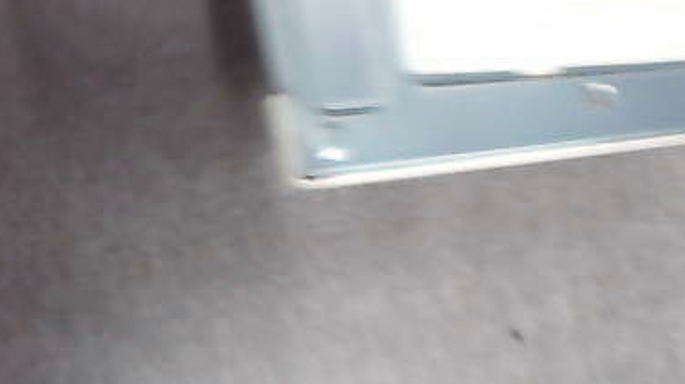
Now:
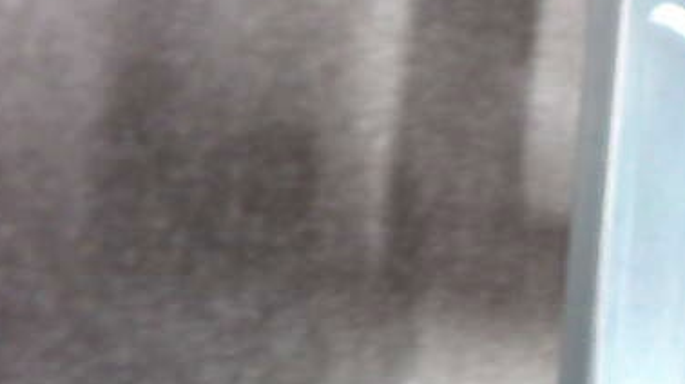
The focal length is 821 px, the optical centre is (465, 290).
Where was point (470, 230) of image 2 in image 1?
out of view
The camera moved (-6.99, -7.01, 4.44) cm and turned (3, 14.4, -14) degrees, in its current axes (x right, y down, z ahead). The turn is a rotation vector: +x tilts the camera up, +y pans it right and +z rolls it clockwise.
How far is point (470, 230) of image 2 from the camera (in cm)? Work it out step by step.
Match in image 1: out of view, so can't triangulate
Estimated depth ≈ 16.6 cm
